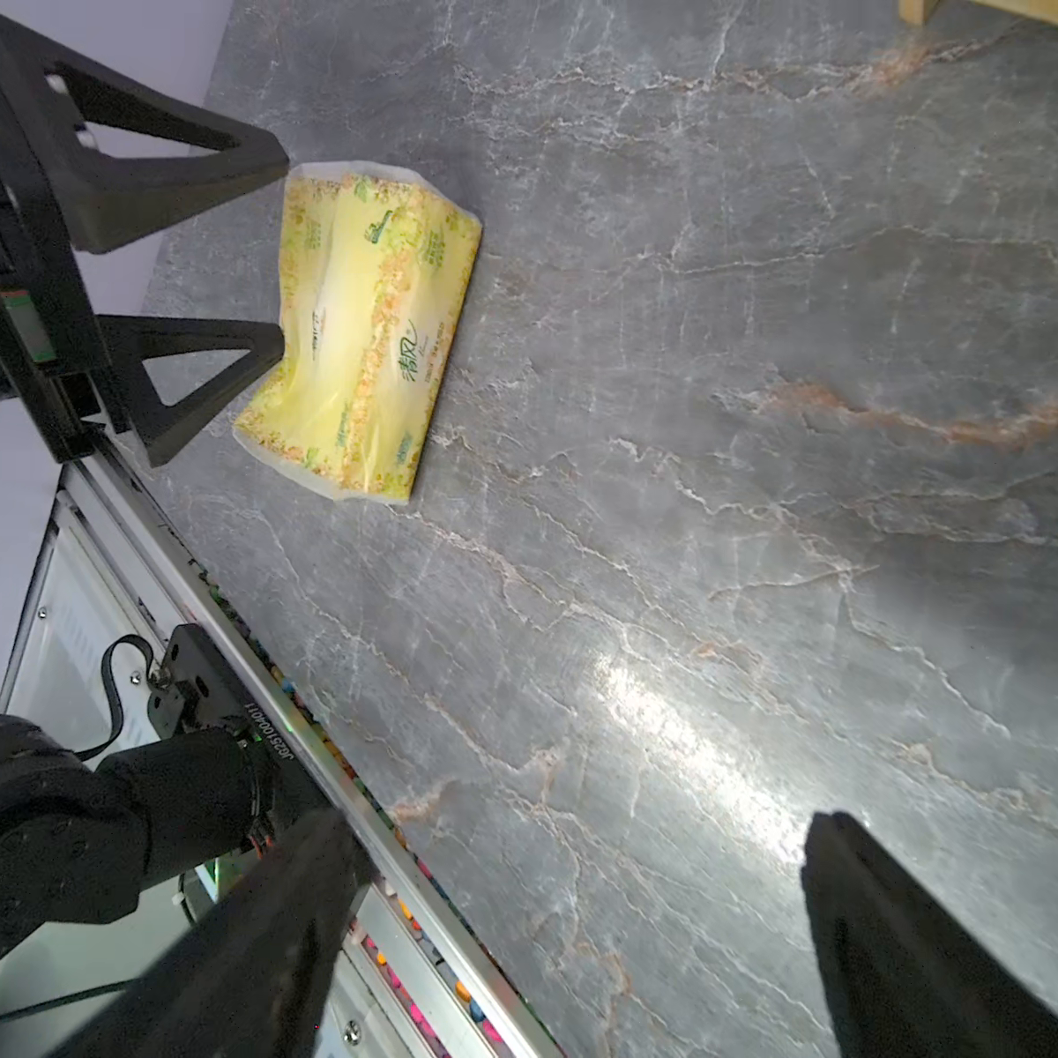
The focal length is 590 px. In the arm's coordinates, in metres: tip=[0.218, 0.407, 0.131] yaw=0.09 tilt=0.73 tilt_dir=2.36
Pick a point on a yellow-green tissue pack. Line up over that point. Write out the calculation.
Yellow-green tissue pack: at (381, 244)
Where the gripper would land: (761, 707)
Offset right in the image ≈ -0.141 m
Offset up in the image ≈ 0.165 m
Image right, in the arm's axes = (cos(yaw), sin(yaw)) = (cos(0.09), sin(0.09)) = (0.996, 0.090)
Image up, in the arm's axes = (-sin(yaw), cos(yaw)) = (-0.090, 0.996)
Move = offset right × image right + offset up × image up = -0.141 × (0.996, 0.090) + 0.165 × (-0.090, 0.996) = (-0.155, 0.152) m
Target = tip + move = (0.218, 0.407) + (-0.155, 0.152) = (0.063, 0.559) m
Distance to move = √((-0.155)² + 0.152²) = 0.217 m
Lined up before the move (within 0.02 m)? 0.217 ≥ 0.02, so no
